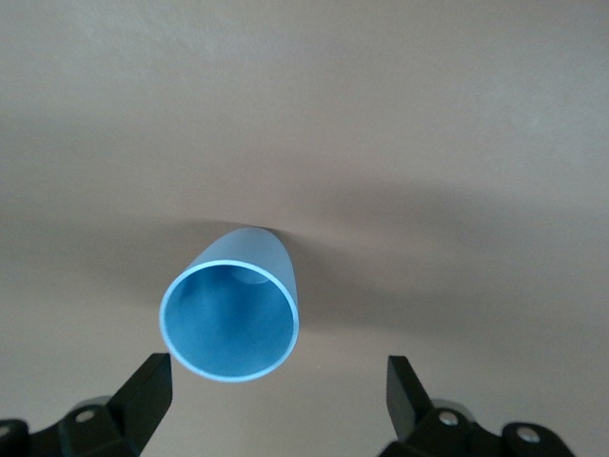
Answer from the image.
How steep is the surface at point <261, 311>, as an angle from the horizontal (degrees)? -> 82
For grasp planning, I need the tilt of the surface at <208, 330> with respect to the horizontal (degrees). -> 83
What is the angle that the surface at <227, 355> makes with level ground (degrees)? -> 86
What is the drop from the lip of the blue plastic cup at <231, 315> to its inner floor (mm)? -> 101
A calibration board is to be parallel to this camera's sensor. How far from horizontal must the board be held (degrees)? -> 17
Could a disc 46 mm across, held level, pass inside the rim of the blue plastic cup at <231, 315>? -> yes
